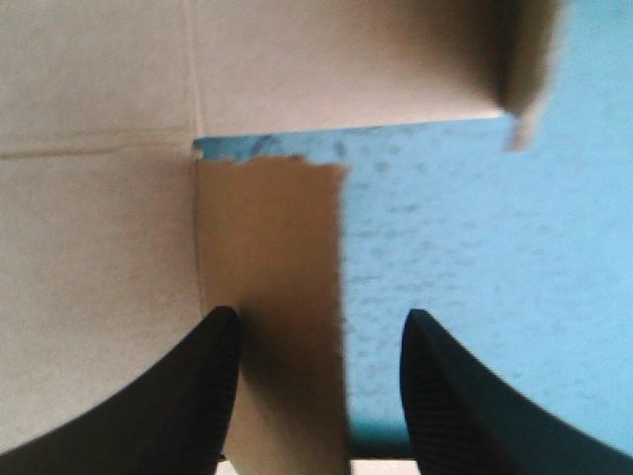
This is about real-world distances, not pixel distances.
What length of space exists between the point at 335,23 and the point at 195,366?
0.334 ft

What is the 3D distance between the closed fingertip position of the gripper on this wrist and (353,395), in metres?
0.07

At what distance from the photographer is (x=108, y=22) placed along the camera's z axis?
0.13 meters

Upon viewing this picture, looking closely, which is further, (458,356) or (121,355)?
(121,355)

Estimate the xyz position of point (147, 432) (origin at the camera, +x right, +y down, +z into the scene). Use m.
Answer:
(-0.023, 0.030, 0.068)

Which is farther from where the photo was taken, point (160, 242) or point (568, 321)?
point (568, 321)

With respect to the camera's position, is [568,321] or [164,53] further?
[568,321]

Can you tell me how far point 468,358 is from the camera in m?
0.10

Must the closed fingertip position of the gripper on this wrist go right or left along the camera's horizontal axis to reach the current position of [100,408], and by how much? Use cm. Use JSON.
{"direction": "left", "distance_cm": 3.4}

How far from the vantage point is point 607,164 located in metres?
0.18

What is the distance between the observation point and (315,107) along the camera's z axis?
0.15 m

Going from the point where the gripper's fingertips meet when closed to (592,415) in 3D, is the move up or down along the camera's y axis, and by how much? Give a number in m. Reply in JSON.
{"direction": "down", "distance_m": 0.056}

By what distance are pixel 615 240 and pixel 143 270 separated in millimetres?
176

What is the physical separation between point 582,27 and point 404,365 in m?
0.13

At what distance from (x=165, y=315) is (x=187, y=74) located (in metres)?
0.07

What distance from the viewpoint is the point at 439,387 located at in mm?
91

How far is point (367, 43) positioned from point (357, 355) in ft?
0.35

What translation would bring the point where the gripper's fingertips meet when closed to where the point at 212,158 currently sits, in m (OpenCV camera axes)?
(-0.031, -0.048, 0.019)

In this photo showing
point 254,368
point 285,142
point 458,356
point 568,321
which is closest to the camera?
point 458,356

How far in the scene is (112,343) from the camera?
5.91 inches

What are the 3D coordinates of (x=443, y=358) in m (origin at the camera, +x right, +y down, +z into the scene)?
(0.024, 0.028, 0.094)

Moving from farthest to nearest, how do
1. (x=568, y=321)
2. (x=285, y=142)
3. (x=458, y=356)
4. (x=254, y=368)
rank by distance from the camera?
(x=568, y=321), (x=285, y=142), (x=254, y=368), (x=458, y=356)

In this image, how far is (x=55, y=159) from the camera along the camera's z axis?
0.432ft

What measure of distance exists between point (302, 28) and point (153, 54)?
0.136ft

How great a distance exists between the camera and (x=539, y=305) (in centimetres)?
19.3

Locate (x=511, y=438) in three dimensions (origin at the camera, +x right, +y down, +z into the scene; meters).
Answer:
(0.027, 0.031, 0.069)

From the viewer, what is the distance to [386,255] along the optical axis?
170mm
